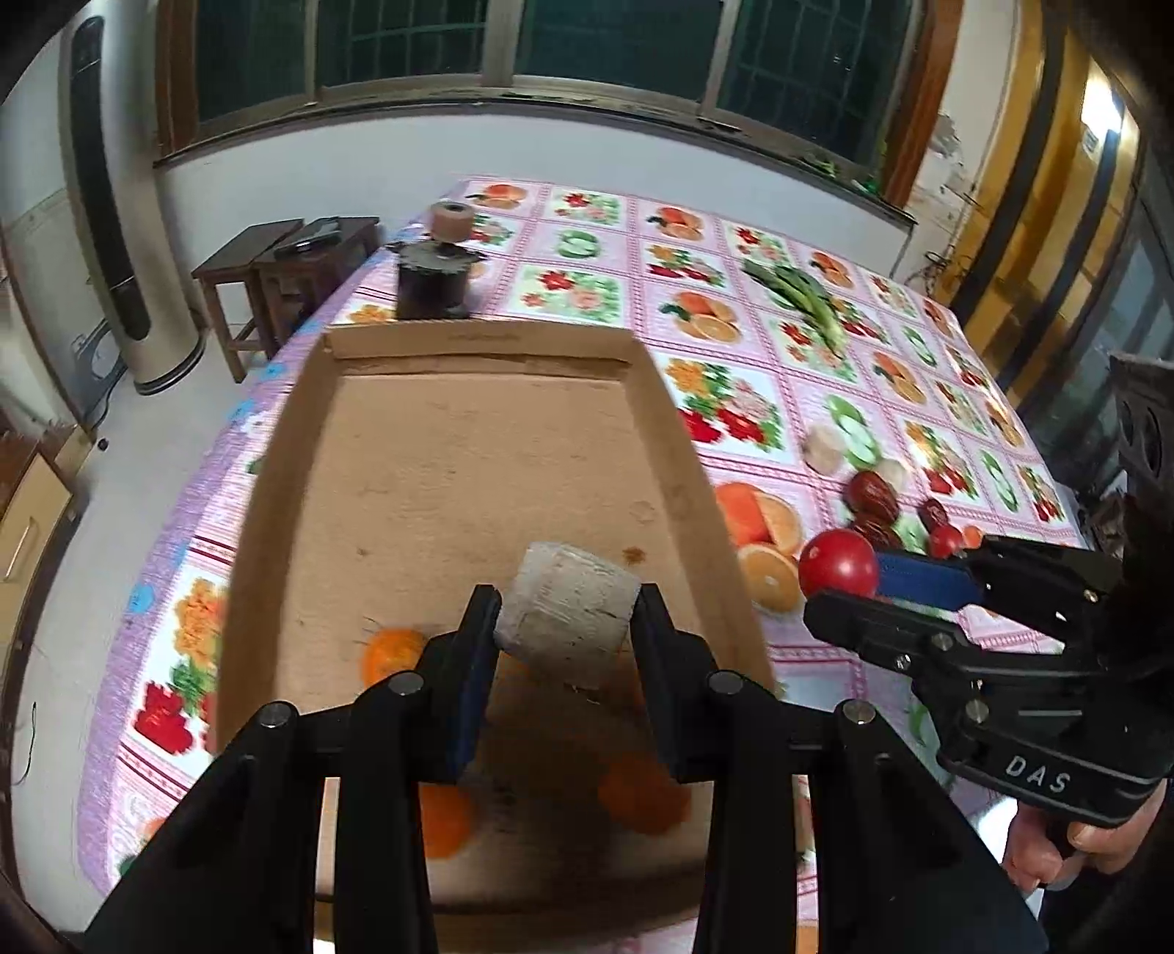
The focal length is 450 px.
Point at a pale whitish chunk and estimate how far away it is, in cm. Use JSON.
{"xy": [569, 604], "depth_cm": 10.0}
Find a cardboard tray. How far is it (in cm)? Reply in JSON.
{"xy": [430, 448], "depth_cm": 23.9}
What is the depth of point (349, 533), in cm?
19.9
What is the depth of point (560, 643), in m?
0.098
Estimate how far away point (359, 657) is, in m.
0.163
